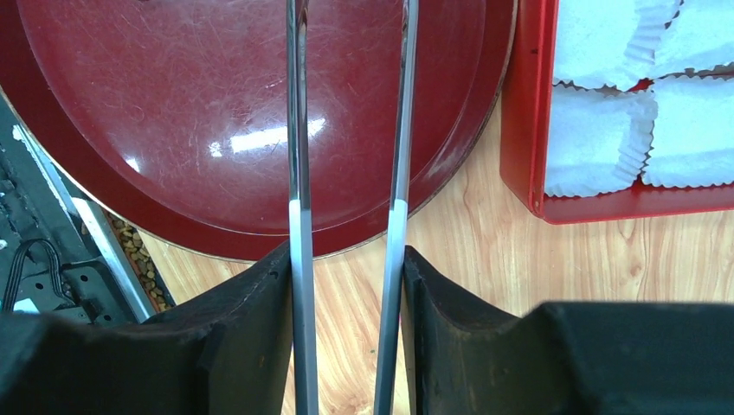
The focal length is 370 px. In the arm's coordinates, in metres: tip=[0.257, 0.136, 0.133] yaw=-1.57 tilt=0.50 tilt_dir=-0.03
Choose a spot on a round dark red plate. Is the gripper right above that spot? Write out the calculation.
Round dark red plate: pixel (144, 81)
Where the gripper would land: (353, 169)
Gap right in the image ≈ -0.134 m
Gap up in the image ≈ 0.061 m
Image right, in the arm's axes = (cos(yaw), sin(yaw)) = (cos(-1.57), sin(-1.57)) = (0.001, -1.000)
Image up, in the arm's axes = (-sin(yaw), cos(yaw)) = (1.000, 0.001)
Move = gap right × image right + gap up × image up = -0.134 × (0.001, -1.000) + 0.061 × (1.000, 0.001) = (0.061, 0.134) m
Goal = tip + move = (0.257, 0.136) + (0.061, 0.134) = (0.318, 0.270) m
Distance to move = √(0.061² + 0.134²) = 0.147 m
Lined up (within 0.02 m)? 0.147 ≥ 0.02, so no
